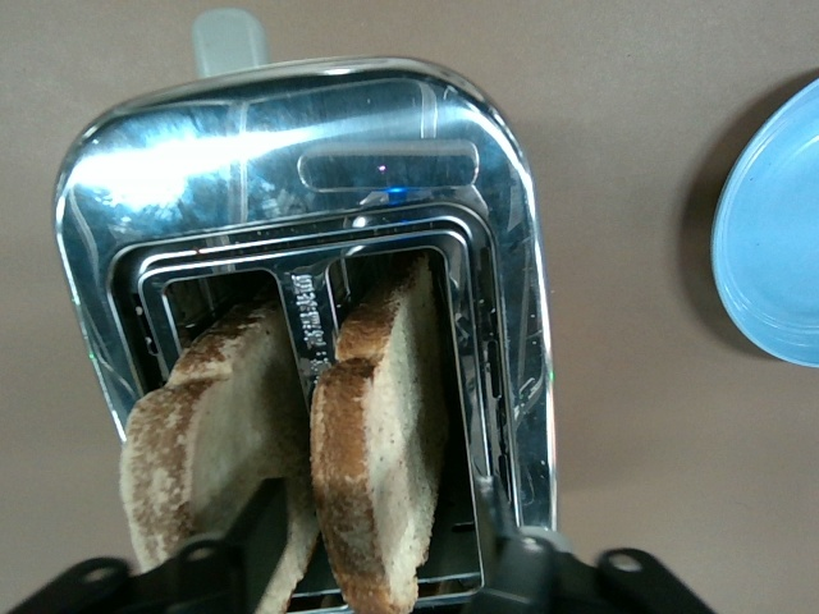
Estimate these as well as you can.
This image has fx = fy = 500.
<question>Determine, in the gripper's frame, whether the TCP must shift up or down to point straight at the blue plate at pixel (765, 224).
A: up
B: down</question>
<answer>A</answer>
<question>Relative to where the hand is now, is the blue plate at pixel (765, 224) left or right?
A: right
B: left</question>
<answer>A</answer>
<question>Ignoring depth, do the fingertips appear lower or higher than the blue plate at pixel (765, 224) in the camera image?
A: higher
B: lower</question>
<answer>B</answer>
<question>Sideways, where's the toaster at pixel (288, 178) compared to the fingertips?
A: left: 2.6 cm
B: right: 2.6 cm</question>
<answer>A</answer>
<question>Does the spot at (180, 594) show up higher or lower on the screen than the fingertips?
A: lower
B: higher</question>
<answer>A</answer>
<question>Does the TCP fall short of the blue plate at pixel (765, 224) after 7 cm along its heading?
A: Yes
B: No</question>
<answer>A</answer>
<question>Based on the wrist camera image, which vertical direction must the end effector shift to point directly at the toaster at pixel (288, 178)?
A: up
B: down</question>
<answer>A</answer>
